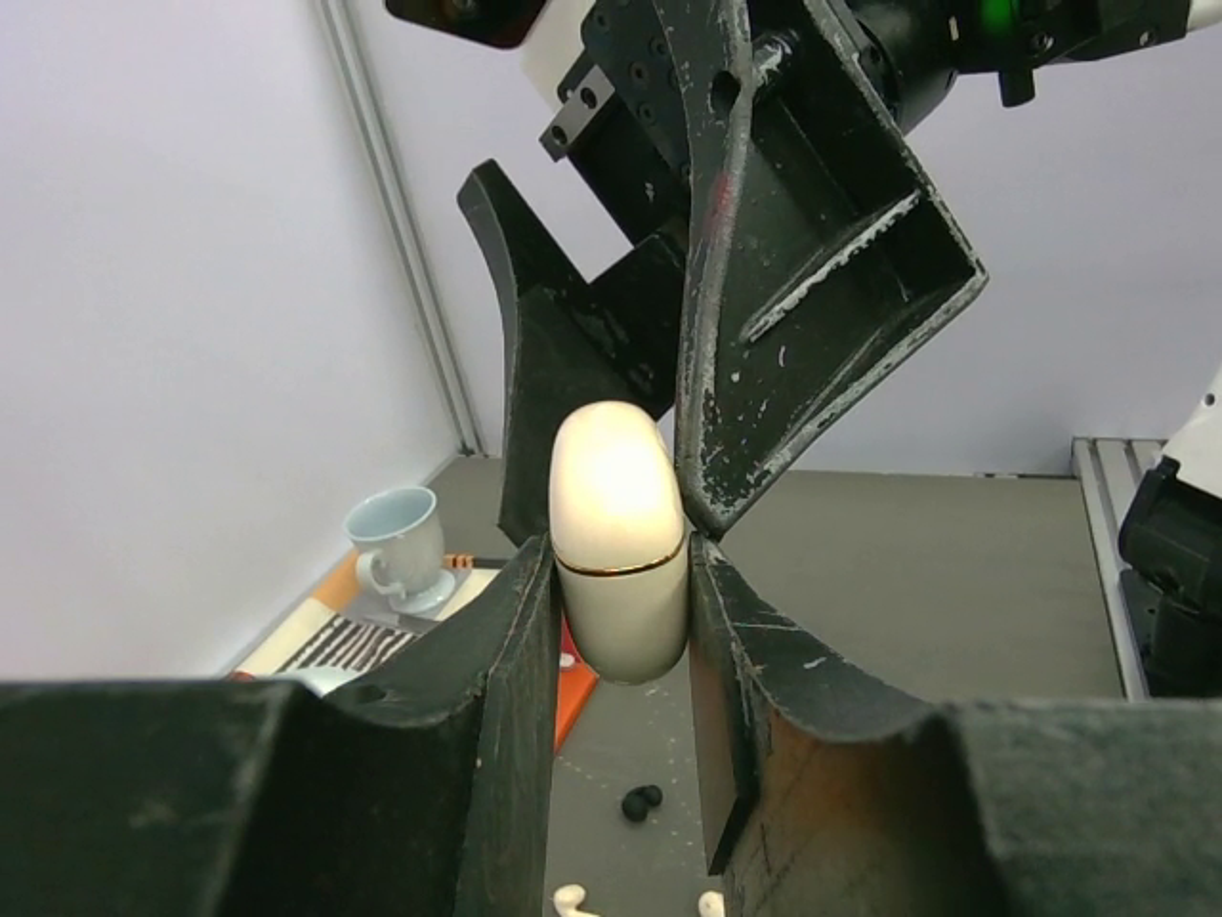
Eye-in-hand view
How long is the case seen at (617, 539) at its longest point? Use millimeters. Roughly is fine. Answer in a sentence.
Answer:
Measured along its longest side, the case seen at (617, 539) is about 50mm.
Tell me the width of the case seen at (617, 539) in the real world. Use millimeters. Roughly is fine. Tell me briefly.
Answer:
The case seen at (617, 539) measures 21mm across.
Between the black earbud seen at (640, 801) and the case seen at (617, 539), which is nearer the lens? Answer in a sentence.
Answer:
Looking at the case seen at (617, 539) and the black earbud seen at (640, 801), the camera sits closer to the case.
